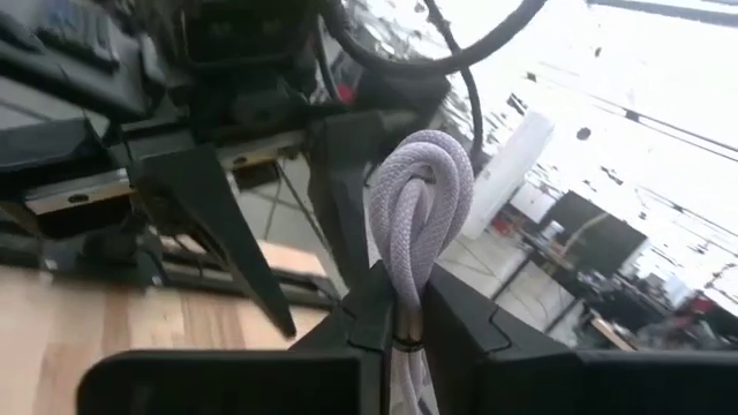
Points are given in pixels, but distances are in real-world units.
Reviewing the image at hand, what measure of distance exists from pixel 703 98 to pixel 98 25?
4276 mm

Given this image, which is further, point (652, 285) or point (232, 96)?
point (652, 285)

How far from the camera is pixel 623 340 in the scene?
248.3 centimetres

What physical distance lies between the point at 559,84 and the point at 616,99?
0.57 m

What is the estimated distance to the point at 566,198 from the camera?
316.9 centimetres

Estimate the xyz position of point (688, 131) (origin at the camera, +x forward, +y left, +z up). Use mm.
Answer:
(3327, -2866, 692)

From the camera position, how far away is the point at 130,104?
767 mm

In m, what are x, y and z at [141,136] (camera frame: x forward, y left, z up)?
(0.141, 0.087, 0.028)

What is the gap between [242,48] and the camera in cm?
14.6

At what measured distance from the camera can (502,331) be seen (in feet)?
0.21

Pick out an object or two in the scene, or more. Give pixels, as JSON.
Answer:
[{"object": "looped pale lavender cord", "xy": [421, 189]}]

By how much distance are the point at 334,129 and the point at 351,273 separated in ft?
0.20

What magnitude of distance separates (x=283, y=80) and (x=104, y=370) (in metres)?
0.15

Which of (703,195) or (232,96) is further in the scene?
(703,195)

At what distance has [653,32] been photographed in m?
3.38

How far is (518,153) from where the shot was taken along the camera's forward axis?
159.40 inches

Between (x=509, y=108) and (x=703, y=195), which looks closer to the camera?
(x=703, y=195)

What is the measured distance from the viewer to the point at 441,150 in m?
0.09
